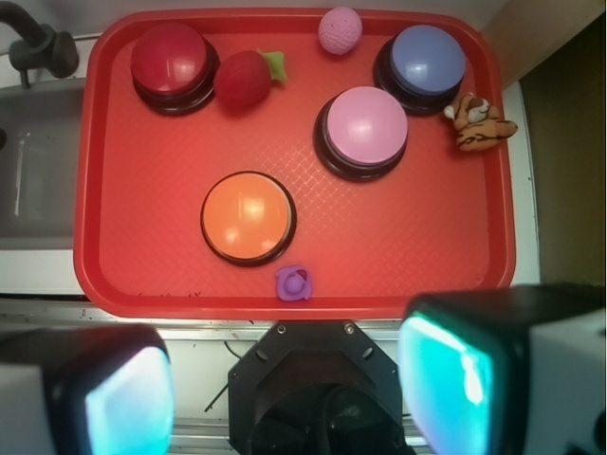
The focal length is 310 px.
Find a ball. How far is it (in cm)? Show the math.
Position in the image: (340, 31)
Endpoints: (319, 30), (361, 30)
Span in pixels = 361 - 319 = 42 px
Physical span ≈ 4.0 cm
Distance = focal length × physical span / span in pixels = 310 × 4.0 / 42 = 29.5 cm
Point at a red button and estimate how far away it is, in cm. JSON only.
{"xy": [170, 63], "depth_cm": 27.5}
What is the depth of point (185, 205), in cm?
29.5
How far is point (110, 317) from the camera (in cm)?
28.6
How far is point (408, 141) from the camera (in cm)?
30.3
